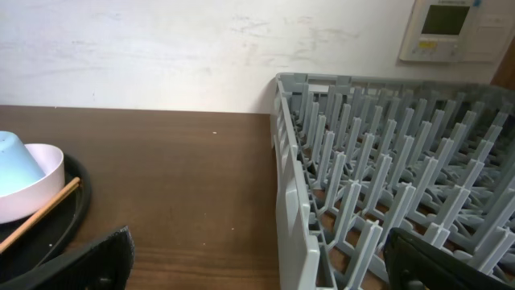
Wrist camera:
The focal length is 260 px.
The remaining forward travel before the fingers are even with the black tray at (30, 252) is 0.127 meters.
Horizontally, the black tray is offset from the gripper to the left.
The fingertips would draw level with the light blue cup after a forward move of 0.190 meters.
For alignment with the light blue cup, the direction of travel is left.
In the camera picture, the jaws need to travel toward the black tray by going down.
